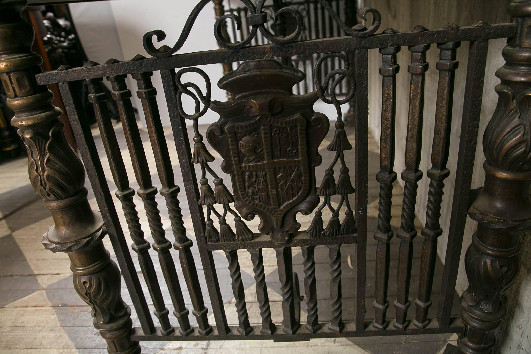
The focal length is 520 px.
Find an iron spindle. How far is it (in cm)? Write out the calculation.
Position in the image: (410, 179)
Opposite edges: (399, 327), (420, 26)
Apparent size = sqrt((420 - 399)^2 + (327 - 26)^2) = 302 px
True size ≈ 49.0 cm
Depth = focal length * true size / apparent size = 520 * 49.0 / 302 = 84.4 cm
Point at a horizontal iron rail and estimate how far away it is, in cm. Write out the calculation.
Position in the image: (281, 53)
Opposite edges: (36, 75), (515, 27)
Apparent size = sqrt((515 - 36)^2 + (75 - 27)^2) = 481 px
True size ≈ 71.5 cm
Depth = focal length * true size / apparent size = 520 * 71.5 / 481 = 77.3 cm
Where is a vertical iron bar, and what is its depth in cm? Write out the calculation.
Position in the image: (385, 182)
Opposite edges: (379, 329), (390, 46)
Apparent size = sqrt((390 - 379)^2 + (329 - 46)^2) = 283 px
True size ≈ 45.8 cm
Depth = focal length * true size / apparent size = 520 * 45.8 / 283 = 84.2 cm
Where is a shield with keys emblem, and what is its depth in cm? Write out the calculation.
Position in the image: (268, 145)
Opposite edges: (257, 60), (283, 242)
Apparent size = sqrt((283 - 257)^2 + (242 - 60)^2) = 184 px
True size ≈ 29.1 cm
Depth = focal length * true size / apparent size = 520 * 29.1 / 184 = 82.2 cm
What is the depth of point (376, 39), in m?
0.75
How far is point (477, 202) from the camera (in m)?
0.84
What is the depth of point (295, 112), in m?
0.80
